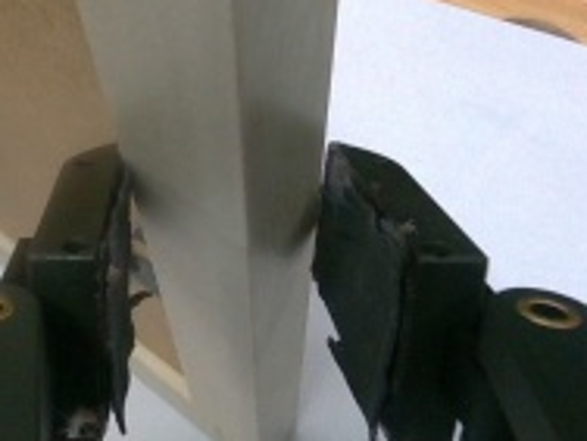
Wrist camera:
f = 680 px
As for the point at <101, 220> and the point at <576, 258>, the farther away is the point at <576, 258>.
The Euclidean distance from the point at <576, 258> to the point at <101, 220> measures 212mm.
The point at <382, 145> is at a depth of 280mm.
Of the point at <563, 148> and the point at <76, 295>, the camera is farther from the point at <563, 148>.
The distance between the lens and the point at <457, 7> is 337mm.
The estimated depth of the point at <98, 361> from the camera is 74mm.
